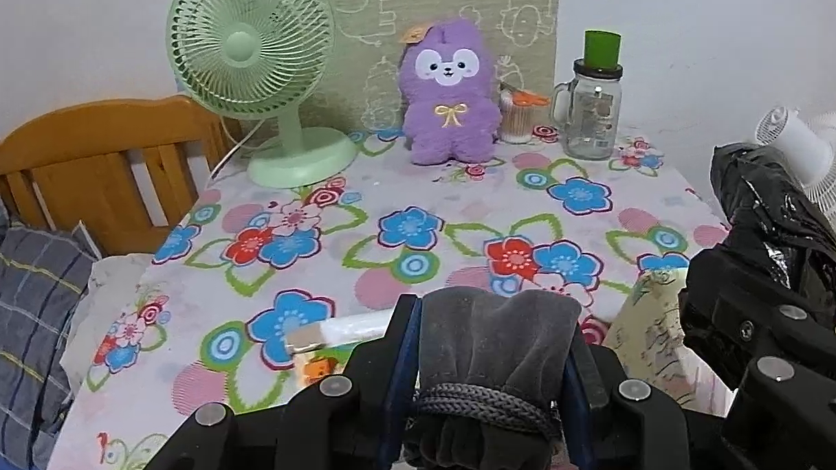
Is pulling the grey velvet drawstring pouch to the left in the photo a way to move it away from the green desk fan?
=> no
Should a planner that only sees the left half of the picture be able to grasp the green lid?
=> no
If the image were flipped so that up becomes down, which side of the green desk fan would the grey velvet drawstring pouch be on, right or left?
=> right
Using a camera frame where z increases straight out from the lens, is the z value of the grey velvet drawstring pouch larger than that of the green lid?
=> no
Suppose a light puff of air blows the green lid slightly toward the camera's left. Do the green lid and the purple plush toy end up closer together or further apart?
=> closer together
